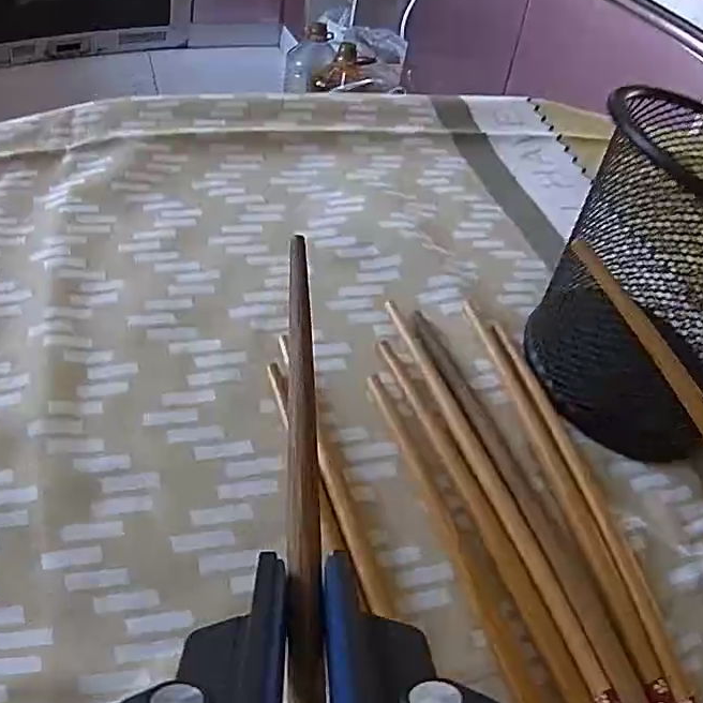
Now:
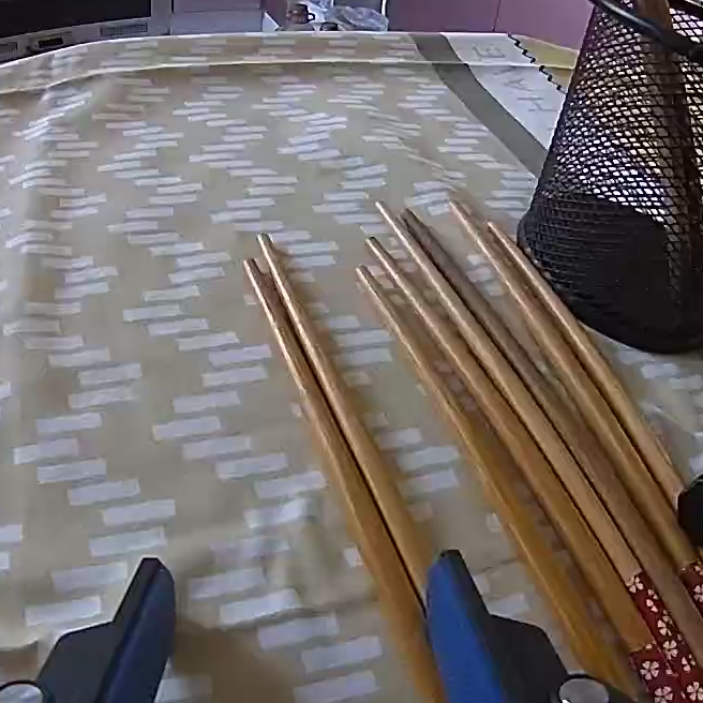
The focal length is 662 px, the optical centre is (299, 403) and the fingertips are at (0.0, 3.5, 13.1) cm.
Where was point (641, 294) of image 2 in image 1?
[639, 404]
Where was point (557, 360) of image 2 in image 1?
[551, 476]
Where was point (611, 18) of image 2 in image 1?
[631, 147]
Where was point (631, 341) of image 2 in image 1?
[626, 451]
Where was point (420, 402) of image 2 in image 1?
[420, 518]
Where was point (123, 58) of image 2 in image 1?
[144, 119]
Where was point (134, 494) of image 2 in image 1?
[154, 605]
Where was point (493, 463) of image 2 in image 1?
[482, 581]
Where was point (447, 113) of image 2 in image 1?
[463, 191]
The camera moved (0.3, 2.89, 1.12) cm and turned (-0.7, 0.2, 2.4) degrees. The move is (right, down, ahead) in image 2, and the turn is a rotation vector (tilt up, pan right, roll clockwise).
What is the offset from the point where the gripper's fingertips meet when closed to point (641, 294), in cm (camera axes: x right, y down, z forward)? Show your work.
Same point in image 1: (639, 404)
Lens distortion: too large to triangulate
Estimated depth: about 18.0 cm
Right of the camera: about 10.4 cm
Down from the camera: about -3.3 cm
Offset = (right, down, depth) - fingertips = (10.4, -3.3, 18.0) - (0.0, 3.5, 13.1) = (10.4, -6.8, 4.9) cm
Would closing now pinch that exact spot? no
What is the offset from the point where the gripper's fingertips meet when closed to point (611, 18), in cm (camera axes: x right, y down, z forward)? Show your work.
Same point in image 1: (631, 147)
Lens distortion: too large to triangulate
Estimated depth: about 14.2 cm
Right of the camera: about 8.4 cm
Down from the camera: about -10.4 cm
Offset = (right, down, depth) - fingertips = (8.4, -10.4, 14.2) - (0.0, 3.5, 13.1) = (8.4, -13.9, 1.1) cm
Would closing now pinch that exact spot? no
